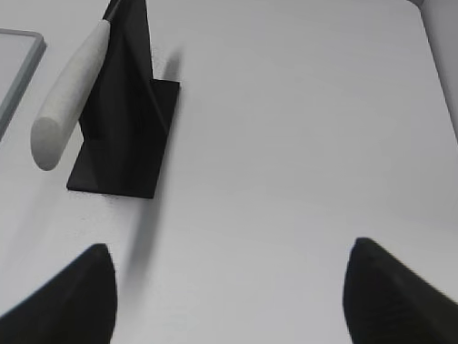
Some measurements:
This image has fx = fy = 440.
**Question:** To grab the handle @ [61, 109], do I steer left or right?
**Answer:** I'm going with left.

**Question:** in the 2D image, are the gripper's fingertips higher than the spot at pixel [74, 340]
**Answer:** Yes.

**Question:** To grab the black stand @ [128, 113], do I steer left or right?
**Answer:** I'm going with left.

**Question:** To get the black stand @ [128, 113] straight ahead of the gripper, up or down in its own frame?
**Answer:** It's down in the gripper's frame.

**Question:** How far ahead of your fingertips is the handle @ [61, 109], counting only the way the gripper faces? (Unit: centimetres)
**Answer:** 16.1 centimetres forward.

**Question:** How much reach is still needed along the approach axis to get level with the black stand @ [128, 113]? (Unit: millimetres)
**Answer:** About 293 millimetres.

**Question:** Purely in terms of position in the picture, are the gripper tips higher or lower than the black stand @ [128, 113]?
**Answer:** In the picture, the gripper tips appear lower than the black stand @ [128, 113].

